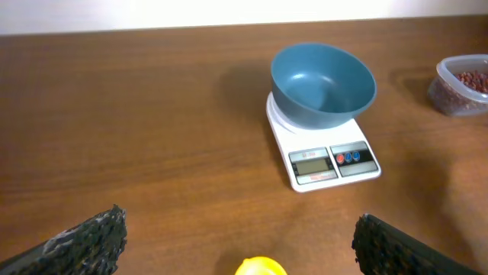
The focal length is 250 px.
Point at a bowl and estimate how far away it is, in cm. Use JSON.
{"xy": [324, 83], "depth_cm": 46.3}
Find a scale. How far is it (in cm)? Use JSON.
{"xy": [329, 159], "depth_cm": 39.7}
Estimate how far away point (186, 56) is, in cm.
55.2
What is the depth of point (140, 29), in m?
0.599
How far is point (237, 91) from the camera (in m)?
0.499
